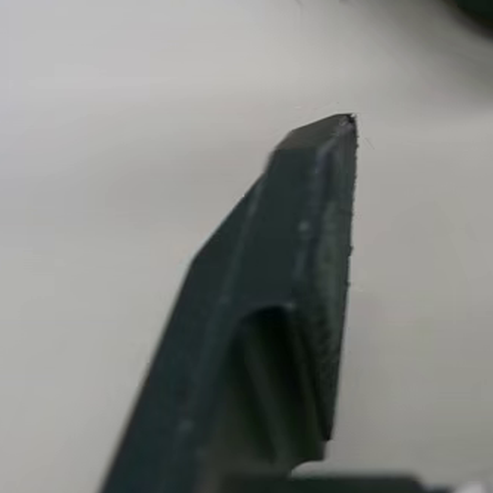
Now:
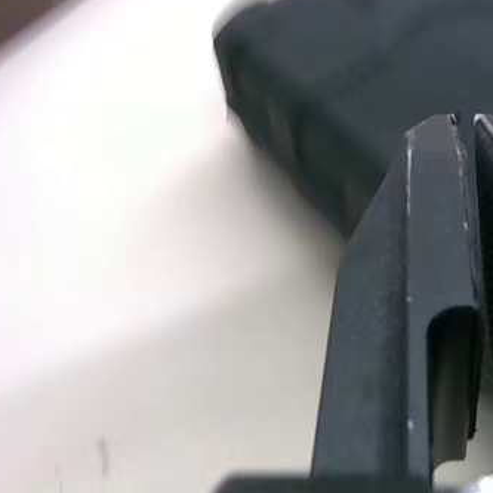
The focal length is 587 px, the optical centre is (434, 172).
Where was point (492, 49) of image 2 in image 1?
out of view
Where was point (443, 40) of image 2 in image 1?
out of view
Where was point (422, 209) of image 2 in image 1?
moved
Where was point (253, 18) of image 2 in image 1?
out of view
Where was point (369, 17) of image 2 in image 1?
out of view
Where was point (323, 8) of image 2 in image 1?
out of view
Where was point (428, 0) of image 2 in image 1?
out of view
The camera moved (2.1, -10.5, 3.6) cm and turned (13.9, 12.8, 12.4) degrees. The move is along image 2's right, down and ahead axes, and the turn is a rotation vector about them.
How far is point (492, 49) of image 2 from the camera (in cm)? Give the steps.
Match in image 1: out of view, so can't triangulate
Estimated depth: about 20.8 cm
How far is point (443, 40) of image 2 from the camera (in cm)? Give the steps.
Match in image 1: out of view, so can't triangulate
Estimated depth: about 21.2 cm
